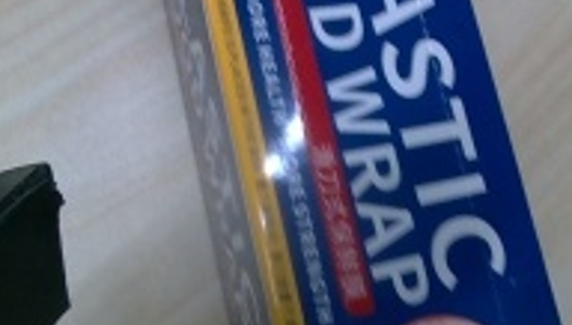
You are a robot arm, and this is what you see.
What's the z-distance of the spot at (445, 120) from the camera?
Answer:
12 centimeters.
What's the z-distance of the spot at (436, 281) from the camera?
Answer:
11 centimeters.
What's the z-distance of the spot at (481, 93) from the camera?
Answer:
12 centimeters.
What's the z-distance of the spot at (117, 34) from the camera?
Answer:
16 centimeters.
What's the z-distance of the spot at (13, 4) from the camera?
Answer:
16 centimeters.
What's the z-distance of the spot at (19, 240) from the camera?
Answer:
8 centimeters.
